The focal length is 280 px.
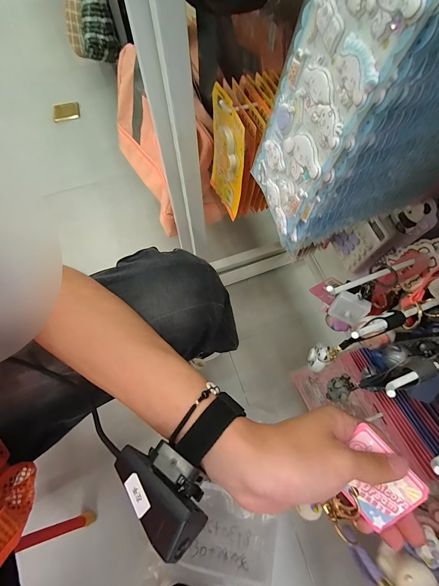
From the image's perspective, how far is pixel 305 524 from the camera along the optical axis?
668 mm

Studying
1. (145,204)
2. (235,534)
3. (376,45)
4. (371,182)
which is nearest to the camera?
(376,45)

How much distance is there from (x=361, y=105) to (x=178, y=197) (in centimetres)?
44.0

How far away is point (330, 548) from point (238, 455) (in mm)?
692

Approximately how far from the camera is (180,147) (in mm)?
448

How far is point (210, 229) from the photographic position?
100.7cm

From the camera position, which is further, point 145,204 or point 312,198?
point 145,204

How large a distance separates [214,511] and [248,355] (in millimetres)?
407

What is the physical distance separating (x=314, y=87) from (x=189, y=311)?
21.9 centimetres

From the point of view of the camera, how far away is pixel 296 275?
35.49 inches

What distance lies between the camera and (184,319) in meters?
0.303

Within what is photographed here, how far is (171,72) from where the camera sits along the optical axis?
0.356 meters

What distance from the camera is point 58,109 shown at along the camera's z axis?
1251 millimetres

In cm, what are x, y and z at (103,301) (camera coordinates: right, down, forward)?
(-10.9, 0.8, 25.9)

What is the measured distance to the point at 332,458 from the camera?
18.8 centimetres

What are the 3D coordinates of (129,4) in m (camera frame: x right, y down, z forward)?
(-0.107, -0.342, 0.326)

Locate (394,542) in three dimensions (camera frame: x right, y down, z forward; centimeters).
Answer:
(13.3, 19.0, 21.0)

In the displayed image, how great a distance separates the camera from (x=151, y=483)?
0.180 metres

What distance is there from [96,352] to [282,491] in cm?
18.0

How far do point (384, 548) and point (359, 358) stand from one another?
9.65 inches

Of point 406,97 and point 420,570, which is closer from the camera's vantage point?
point 406,97

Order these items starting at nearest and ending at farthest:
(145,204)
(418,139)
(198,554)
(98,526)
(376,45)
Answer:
1. (376,45)
2. (418,139)
3. (198,554)
4. (98,526)
5. (145,204)

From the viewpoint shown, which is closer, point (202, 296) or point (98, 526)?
point (202, 296)
